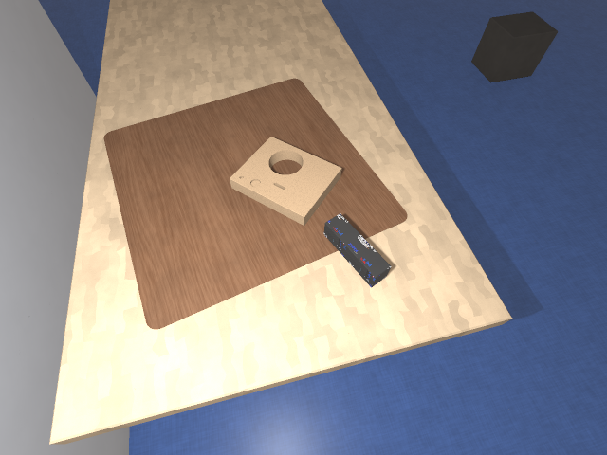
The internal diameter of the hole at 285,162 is 0.054 m.
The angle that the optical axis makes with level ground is 57 degrees.
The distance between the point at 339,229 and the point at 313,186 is 0.090 m.
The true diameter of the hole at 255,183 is 0.016 m.
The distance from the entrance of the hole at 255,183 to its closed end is 0.003 m.
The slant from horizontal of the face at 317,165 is 0 degrees.
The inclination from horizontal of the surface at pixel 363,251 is 0 degrees.
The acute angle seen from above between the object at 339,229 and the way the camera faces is 35 degrees.
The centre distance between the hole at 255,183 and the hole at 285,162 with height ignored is 0.061 m.
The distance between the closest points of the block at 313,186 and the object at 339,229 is 0.031 m.
